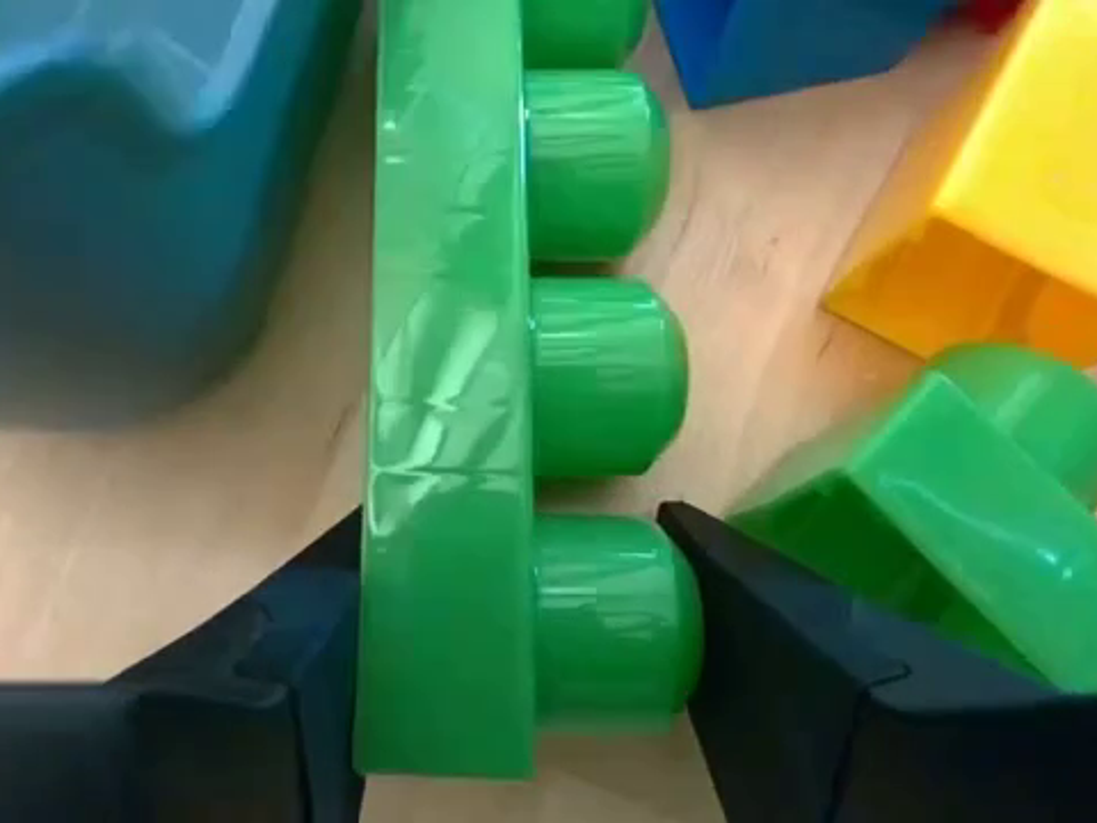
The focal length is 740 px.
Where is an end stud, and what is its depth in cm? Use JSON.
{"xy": [636, 606], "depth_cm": 7.9}
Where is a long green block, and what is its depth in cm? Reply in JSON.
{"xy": [451, 392], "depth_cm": 8.2}
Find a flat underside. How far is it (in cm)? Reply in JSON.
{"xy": [382, 652], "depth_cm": 7.6}
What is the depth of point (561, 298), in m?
0.09
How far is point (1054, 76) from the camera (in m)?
0.09
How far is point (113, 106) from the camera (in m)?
0.06
